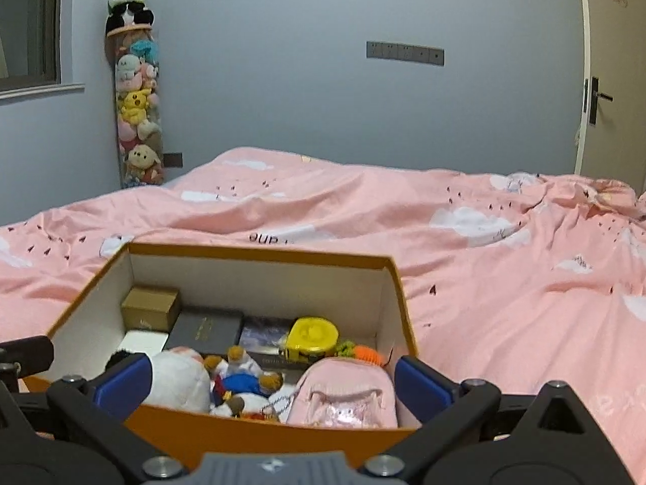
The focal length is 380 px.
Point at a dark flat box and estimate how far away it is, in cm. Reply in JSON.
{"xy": [208, 331], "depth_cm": 39.2}
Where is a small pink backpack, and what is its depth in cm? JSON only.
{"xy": [344, 399], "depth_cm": 28.3}
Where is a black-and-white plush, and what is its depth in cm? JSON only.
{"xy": [175, 382], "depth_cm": 28.0}
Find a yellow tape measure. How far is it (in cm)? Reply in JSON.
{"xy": [313, 337], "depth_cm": 36.8}
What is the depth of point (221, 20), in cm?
171.2
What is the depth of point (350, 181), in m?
0.690
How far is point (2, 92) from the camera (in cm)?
112.4
